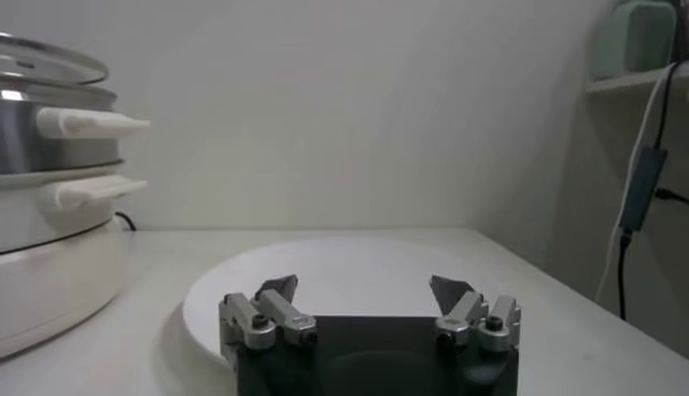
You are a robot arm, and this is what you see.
Depth of the steamer at (54,216) from the viewer? Answer: 30.6 centimetres
Can you tell how far point (173,223) is from the camera? Answer: 69.0 centimetres
Okay, point (31,67) versus the white plate at (324,269): which one's closer to the camera? Answer: Point (31,67)
Am I right that point (590,182) is closer to the camera than point (261,39), or not? (Y/N) Answer: N
How far from the steamer at (54,216) is the white plate at (324,269)? Answer: 28.6 centimetres
I want to know how far point (31,67) is from point (346,168). Answer: 48.8 centimetres
